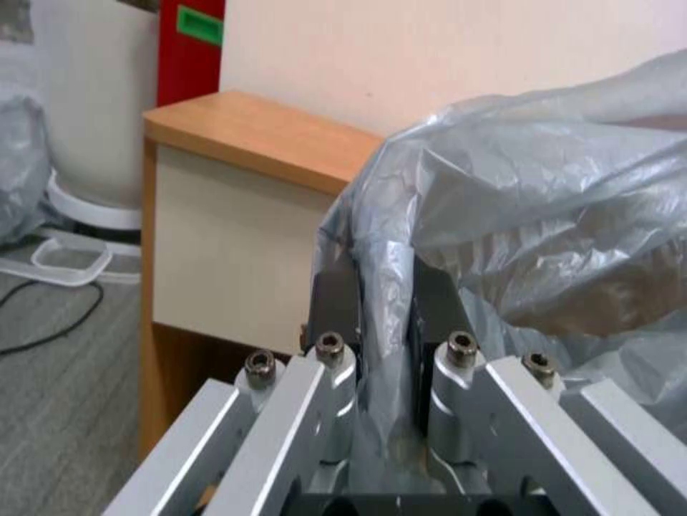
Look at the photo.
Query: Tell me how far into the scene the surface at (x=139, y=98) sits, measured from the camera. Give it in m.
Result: 0.848
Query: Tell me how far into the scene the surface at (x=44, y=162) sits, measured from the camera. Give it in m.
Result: 0.858
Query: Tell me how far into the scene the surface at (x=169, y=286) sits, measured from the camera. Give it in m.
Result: 0.353
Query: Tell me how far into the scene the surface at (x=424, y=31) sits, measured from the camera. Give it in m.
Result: 0.607
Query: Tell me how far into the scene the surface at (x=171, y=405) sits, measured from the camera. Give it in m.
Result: 0.473
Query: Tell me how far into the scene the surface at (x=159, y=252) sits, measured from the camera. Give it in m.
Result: 0.341
